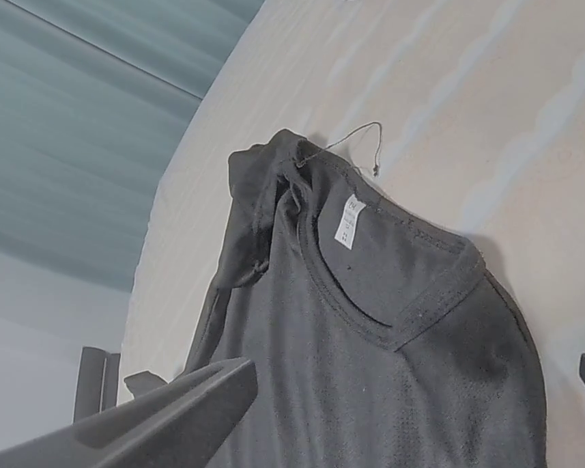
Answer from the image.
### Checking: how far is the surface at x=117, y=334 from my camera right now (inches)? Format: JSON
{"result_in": 98.0}

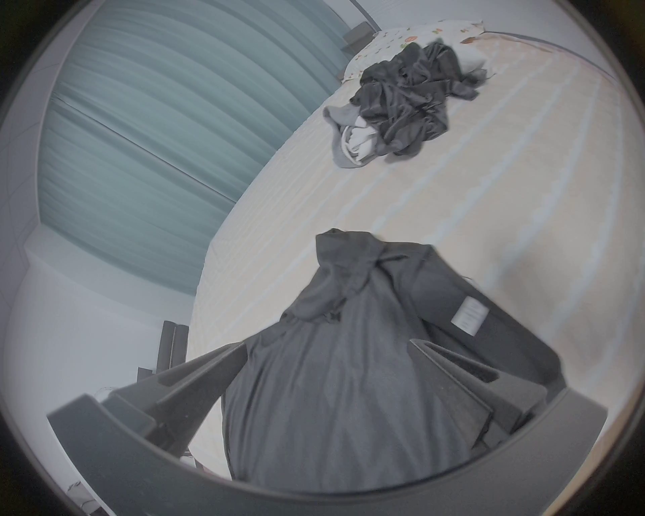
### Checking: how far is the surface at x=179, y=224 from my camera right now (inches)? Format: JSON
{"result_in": 55.6}

